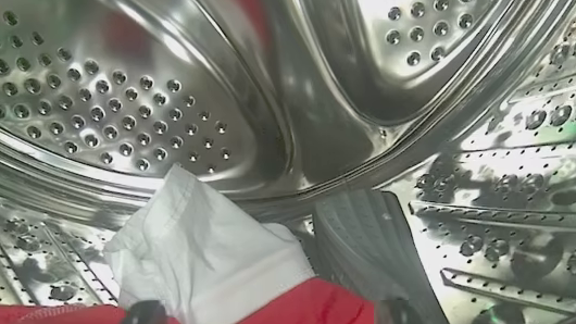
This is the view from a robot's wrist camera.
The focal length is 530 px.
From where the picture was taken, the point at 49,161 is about 14.5 inches away.
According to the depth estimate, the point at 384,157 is 14.5 inches from the camera.
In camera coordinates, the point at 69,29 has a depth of 13.4 inches.
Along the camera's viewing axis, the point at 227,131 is 14.7 inches out.
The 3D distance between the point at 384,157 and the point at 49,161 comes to 9.1 inches.
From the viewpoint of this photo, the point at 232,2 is 13.5 inches away.
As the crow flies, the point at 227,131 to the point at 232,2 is 3.2 inches.
